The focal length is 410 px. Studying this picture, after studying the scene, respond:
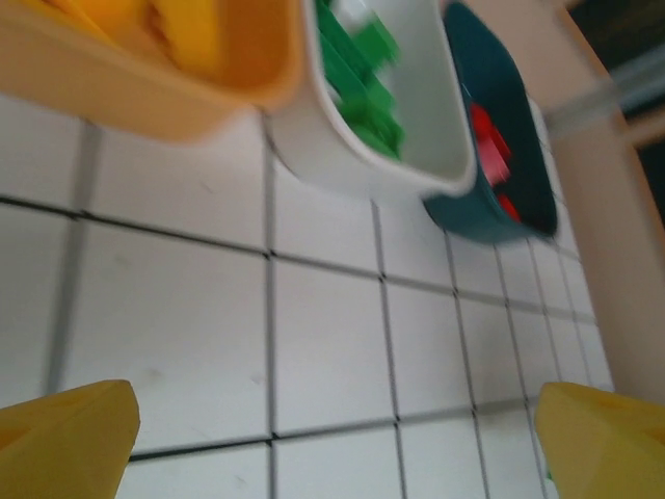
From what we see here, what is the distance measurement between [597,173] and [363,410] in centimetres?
68.2

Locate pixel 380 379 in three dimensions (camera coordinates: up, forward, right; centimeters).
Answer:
(-8.6, 27.4, 3.4)

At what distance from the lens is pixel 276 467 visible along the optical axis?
8.16 inches

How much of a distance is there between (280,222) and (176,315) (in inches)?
3.44

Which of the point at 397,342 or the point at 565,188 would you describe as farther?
the point at 565,188

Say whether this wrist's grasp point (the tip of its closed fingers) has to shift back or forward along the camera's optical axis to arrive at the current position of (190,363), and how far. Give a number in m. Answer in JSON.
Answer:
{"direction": "forward", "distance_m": 0.099}

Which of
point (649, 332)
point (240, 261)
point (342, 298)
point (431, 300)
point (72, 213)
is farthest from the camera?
point (649, 332)

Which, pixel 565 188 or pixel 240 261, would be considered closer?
pixel 240 261

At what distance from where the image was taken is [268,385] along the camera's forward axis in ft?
0.713

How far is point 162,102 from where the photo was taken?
17.1cm

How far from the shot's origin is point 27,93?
0.166 m

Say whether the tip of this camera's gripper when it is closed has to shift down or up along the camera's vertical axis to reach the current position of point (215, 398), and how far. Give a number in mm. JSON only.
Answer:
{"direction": "down", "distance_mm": 36}

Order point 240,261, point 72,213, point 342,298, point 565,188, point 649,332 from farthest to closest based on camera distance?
point 565,188
point 649,332
point 342,298
point 240,261
point 72,213

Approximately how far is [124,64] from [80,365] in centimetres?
11.6

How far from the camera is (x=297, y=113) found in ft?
0.769

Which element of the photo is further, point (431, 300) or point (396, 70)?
point (396, 70)

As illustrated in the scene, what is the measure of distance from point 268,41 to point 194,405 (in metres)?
0.190

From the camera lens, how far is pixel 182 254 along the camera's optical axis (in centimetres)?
20.6

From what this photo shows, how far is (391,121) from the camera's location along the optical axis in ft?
0.953

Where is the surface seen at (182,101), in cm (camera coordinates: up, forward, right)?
(6.3, 17.0, -6.2)

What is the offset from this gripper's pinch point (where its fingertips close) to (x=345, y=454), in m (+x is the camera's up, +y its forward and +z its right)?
(-0.084, 0.144, 0.007)

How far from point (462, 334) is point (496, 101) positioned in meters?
0.294

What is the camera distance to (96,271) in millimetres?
177

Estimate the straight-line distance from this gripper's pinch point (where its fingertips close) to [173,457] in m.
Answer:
0.121

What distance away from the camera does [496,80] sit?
48.4 cm

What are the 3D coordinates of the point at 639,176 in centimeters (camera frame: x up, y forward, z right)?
(12.4, 66.9, 50.9)

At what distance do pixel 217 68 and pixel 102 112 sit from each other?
8.7 cm
